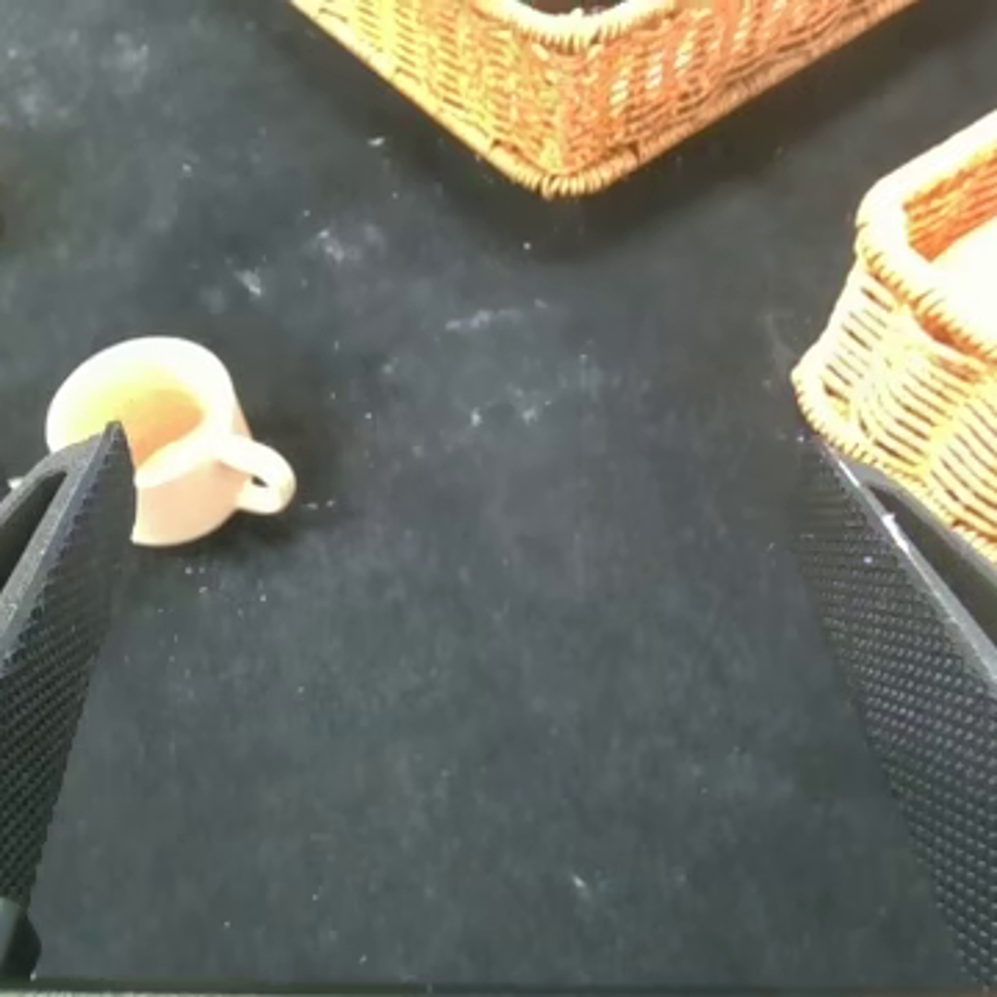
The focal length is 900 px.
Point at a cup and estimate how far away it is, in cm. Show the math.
Location: (156, 386)
Edges: (100, 351), (215, 527)
Span in pixels = √((215 − 100)² + (527 − 351)²) = 210 px
Actual span ≈ 6.4 cm
Depth = focal length × actual span ÷ span in pixels = 900 × 6.4 ÷ 210 = 27.4 cm
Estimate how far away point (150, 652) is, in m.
0.264
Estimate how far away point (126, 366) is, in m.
0.275
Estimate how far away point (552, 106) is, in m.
0.317
